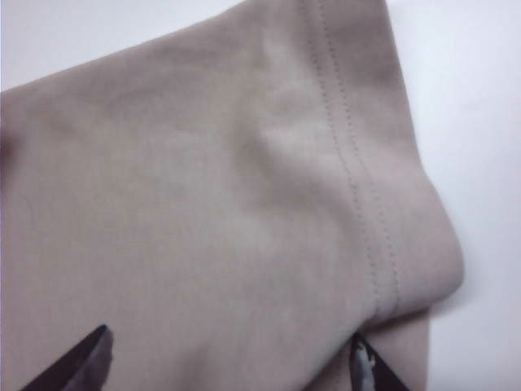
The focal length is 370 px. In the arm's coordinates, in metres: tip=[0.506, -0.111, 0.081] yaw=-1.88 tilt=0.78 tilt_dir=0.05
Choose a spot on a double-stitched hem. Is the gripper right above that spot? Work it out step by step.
Double-stitched hem: pixel (358, 179)
Where the gripper would land: (270, 320)
Gap right in the image ≈ 0.030 m
Gap up in the image ≈ 0.046 m
Image right, in the arm's axes = (cos(yaw), sin(yaw)) = (cos(-1.88), sin(-1.88)) = (-0.304, -0.953)
Image up, in the arm's axes = (-sin(yaw), cos(yaw)) = (0.953, -0.304)
Move = gap right × image right + gap up × image up = 0.030 × (-0.304, -0.953) + 0.046 × (0.953, -0.304) = (0.035, -0.043) m
New position = tip + move = (0.506, -0.111) + (0.035, -0.043) = (0.541, -0.154) m
Length of the move = √(0.035² + (-0.043)²) = 0.055 m
Lined up (within 0.02 m)? 0.055 ≥ 0.02, so no
